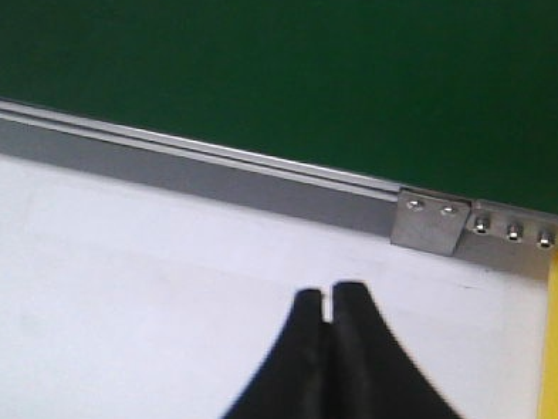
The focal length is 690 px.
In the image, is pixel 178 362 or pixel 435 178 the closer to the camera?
pixel 435 178

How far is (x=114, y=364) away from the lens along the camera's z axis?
0.368 metres

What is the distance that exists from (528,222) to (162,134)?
0.572 feet

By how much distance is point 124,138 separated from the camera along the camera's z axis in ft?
1.135

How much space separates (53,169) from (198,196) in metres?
0.087

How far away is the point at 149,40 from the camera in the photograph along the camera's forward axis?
1.174 feet

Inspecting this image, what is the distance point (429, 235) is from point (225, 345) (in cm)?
11.8

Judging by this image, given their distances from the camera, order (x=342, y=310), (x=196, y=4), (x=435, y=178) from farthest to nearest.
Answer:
1. (x=196, y=4)
2. (x=435, y=178)
3. (x=342, y=310)

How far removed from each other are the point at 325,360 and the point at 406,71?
0.266 meters

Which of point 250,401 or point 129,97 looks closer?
point 250,401

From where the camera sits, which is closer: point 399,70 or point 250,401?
point 250,401

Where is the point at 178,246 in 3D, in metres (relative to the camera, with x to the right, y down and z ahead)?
(-0.055, 0.020, 0.390)

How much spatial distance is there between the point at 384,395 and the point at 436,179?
241mm

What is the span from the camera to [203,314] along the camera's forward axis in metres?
0.373

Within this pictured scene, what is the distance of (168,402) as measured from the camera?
357mm

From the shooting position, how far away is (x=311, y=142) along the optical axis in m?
0.326

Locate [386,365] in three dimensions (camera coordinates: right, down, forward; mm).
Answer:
(14, 19, 88)

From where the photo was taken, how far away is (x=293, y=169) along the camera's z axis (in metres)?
0.326

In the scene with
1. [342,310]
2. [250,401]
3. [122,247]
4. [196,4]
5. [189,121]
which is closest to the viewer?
[250,401]

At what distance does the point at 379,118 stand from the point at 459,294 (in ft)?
0.346

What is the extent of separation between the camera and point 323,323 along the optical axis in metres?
0.101

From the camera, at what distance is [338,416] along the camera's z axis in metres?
0.096

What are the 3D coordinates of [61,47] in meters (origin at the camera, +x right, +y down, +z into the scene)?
(-0.110, -0.083, 0.361)
